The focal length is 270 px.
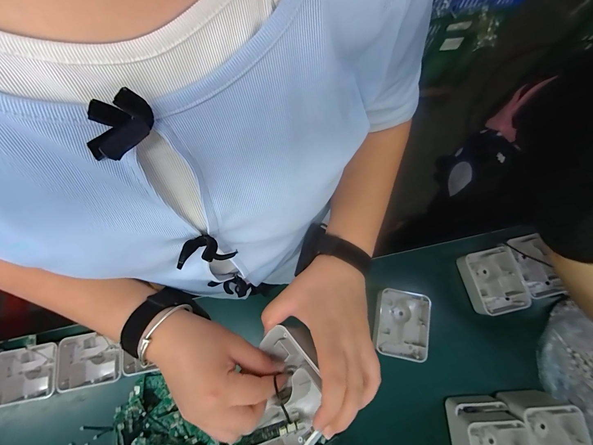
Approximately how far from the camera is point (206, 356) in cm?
25.1

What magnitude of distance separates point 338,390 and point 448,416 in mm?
431

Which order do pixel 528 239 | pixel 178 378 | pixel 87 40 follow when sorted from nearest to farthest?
pixel 87 40 < pixel 178 378 < pixel 528 239

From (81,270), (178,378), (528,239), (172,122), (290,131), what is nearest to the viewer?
(172,122)

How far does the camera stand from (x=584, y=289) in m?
0.377

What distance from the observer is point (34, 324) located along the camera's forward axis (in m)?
1.090

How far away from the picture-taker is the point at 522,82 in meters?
1.045

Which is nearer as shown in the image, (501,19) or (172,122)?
(172,122)

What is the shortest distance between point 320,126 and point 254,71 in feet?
0.192

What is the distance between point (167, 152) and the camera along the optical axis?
0.174 meters

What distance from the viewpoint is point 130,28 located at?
5.02 inches

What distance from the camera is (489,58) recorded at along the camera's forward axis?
1083mm

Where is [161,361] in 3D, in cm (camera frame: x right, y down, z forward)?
(-13.3, 13.7, 26.3)

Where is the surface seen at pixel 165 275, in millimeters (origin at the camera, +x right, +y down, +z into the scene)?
(-119, 48, 243)

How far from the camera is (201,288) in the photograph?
32.1cm

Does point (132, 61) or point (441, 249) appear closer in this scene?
point (132, 61)

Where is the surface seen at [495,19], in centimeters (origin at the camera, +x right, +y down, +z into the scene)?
(76.2, -77.4, 102.4)

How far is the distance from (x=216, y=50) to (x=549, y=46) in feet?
4.453

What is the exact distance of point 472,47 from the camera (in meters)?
1.110

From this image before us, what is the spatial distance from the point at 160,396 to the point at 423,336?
523 millimetres

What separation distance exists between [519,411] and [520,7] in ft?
4.710

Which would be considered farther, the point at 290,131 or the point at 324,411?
the point at 324,411

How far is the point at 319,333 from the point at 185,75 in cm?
22.7
